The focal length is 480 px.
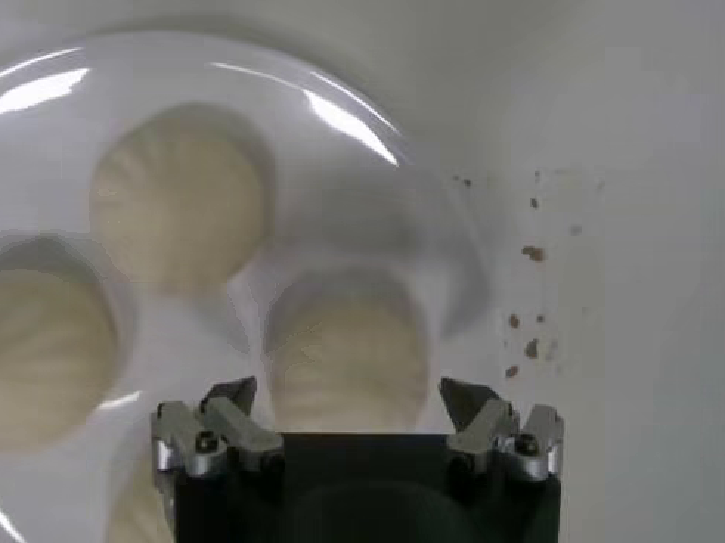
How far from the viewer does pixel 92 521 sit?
217 mm

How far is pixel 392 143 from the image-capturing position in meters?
0.240

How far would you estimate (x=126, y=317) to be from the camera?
0.223 metres

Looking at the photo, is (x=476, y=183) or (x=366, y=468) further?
(x=476, y=183)

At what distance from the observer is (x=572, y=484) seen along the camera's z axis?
0.948 feet

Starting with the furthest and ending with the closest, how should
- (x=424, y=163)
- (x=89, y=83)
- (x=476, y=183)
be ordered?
(x=476, y=183) > (x=424, y=163) > (x=89, y=83)

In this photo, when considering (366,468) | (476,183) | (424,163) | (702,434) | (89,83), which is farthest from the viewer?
(702,434)

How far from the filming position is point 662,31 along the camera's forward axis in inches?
12.09

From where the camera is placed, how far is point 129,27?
23.0 cm

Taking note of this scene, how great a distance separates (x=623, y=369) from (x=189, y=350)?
9.88 inches

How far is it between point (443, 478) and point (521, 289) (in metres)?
0.163

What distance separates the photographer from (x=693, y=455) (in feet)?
1.016

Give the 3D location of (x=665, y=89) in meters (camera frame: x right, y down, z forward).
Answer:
(0.184, -0.111, 0.308)

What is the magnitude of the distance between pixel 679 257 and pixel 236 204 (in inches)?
10.54

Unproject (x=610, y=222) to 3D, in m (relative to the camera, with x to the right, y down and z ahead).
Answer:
(0.147, -0.029, 0.299)

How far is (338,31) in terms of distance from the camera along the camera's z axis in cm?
25.6

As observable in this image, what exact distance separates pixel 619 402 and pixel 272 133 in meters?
0.253

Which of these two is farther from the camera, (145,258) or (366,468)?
(145,258)

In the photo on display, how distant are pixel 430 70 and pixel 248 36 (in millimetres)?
99

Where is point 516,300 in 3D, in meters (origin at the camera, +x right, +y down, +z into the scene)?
(0.087, 0.017, 0.283)

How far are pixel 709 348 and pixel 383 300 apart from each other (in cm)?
21.4

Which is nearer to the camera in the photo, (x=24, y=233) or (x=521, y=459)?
(x=521, y=459)

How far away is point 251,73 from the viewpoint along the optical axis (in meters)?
0.218
